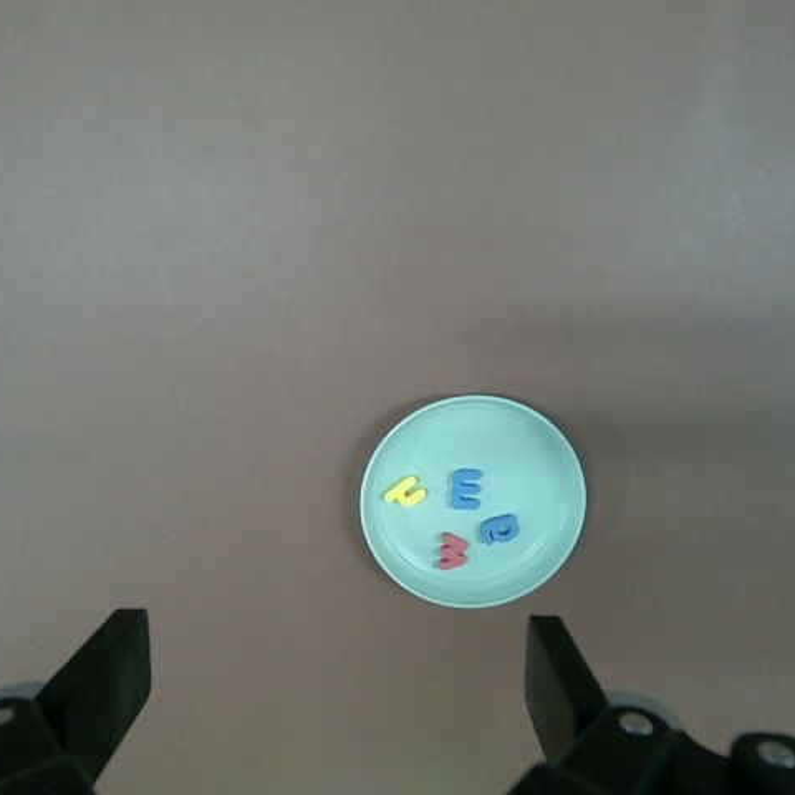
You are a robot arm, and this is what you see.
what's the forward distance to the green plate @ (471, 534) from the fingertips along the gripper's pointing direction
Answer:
It's 425 mm.
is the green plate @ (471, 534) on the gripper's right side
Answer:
yes
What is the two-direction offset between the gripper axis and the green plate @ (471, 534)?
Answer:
It's 95 mm to the right and 96 mm down.
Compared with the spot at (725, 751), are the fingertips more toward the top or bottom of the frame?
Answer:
The fingertips are nearer the top of the frame than the spot at (725, 751).
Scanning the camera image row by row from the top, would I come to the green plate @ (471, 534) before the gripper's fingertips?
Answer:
Yes.
